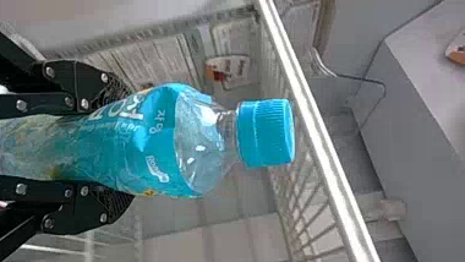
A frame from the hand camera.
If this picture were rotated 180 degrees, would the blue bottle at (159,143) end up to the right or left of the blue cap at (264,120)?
right
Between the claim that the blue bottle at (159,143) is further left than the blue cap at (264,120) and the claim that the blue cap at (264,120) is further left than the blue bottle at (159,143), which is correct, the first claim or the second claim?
the first claim
